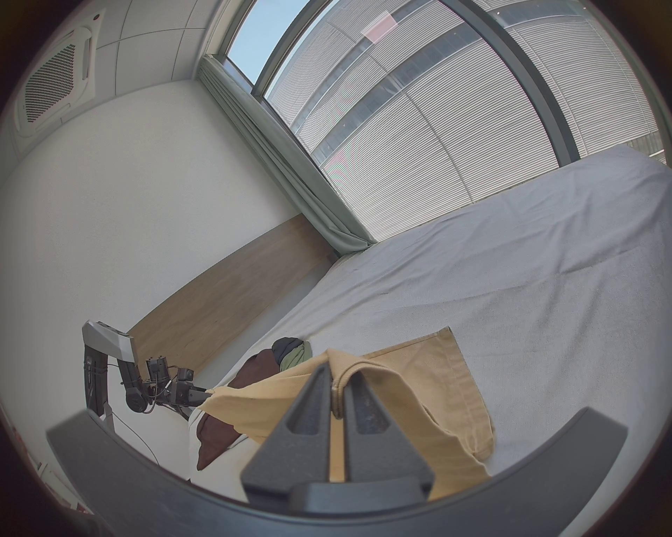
> Please verify whether the lens is less than 500 mm from the spot at pixel column 291, row 318.
a. No
b. Yes
a.
> Who's closer to the camera, the spot at pixel column 194, row 187 or the spot at pixel column 481, row 331?
a. the spot at pixel column 194, row 187
b. the spot at pixel column 481, row 331
b.
> How long would a straight line from the spot at pixel column 291, row 318 to the spot at pixel column 245, row 225 be?
a. 694 mm
b. 1400 mm
a.
> The spot at pixel column 366, row 223 and the spot at pixel column 314, row 125: distance?
a. 1433 mm
b. 470 mm
c. 821 mm
c.
> Measure how far the spot at pixel column 481, row 331 and the spot at pixel column 323, row 265 are from each other.
a. 1180 mm
b. 450 mm
c. 729 mm
a.
> Give me the range from the camera to the spot at pixel column 314, row 125.
a. 1095 mm
b. 4841 mm
c. 521 mm
d. 2302 mm
a.
> What's the depth of the spot at pixel column 366, row 223 in this frame?
a. 608 mm
b. 1243 mm
b.
> What's the camera's distance to the spot at pixel column 323, row 265?
a. 625 mm
b. 1372 mm
b.
